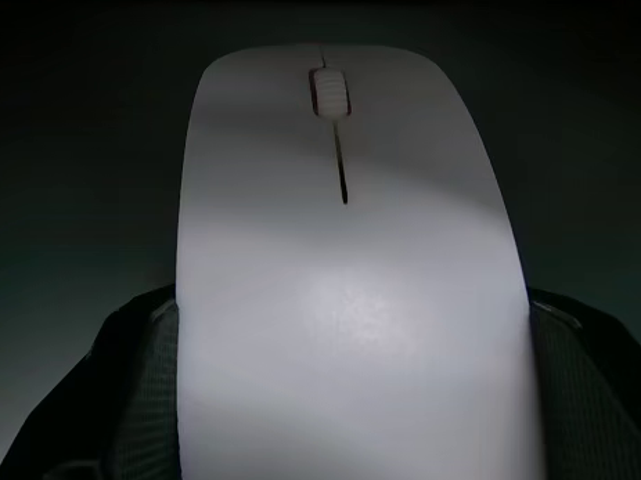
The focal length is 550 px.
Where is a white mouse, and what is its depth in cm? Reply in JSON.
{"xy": [359, 423], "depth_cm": 7.6}
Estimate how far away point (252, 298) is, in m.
0.081
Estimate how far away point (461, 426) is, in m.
0.078
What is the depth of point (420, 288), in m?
0.083
